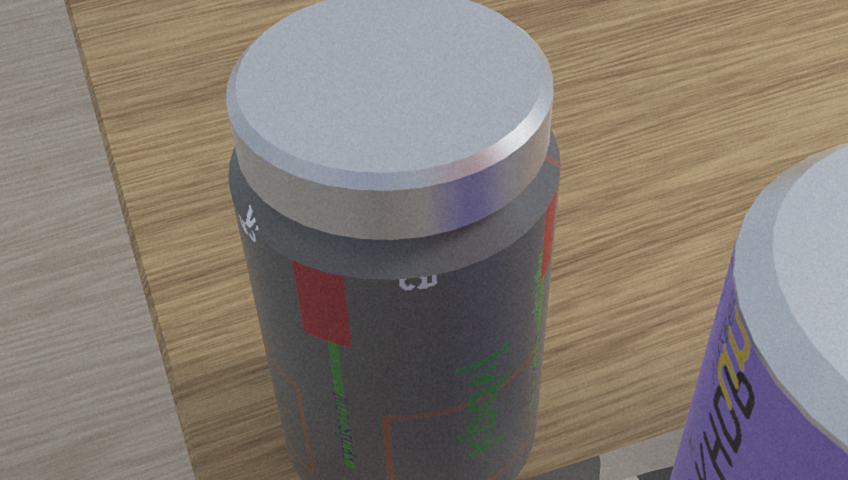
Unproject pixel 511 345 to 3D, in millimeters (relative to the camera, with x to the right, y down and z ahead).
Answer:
(17, 21, 197)

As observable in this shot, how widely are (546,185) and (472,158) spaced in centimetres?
2.6

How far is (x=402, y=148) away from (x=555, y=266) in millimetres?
139

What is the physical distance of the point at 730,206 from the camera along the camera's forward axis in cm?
31.0

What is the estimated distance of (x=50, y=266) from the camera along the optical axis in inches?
59.72

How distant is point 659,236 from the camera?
0.988 feet

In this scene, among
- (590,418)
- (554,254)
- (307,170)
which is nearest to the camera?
(307,170)

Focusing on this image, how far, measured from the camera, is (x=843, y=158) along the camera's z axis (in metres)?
0.139

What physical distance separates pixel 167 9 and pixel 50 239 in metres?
1.259

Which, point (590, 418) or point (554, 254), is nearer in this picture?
point (590, 418)

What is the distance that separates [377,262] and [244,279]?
0.131m

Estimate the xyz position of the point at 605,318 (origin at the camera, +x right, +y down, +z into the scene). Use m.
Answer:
(0.050, 0.022, 0.279)

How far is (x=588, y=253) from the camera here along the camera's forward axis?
29.7 centimetres

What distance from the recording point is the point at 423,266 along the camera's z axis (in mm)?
170

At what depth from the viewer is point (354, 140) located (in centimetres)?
16.5

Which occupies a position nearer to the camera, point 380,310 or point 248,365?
point 380,310

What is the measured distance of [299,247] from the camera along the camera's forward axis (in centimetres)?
17.3

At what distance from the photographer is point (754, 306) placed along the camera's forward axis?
0.125 meters

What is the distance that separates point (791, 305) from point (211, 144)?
24.8 cm

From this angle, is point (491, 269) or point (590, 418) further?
point (590, 418)

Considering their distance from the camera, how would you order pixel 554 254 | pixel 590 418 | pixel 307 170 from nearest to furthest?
pixel 307 170 → pixel 590 418 → pixel 554 254

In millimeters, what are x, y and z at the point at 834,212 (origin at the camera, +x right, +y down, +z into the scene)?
(54, -4, 132)

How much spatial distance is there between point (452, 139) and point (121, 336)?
52.48 inches
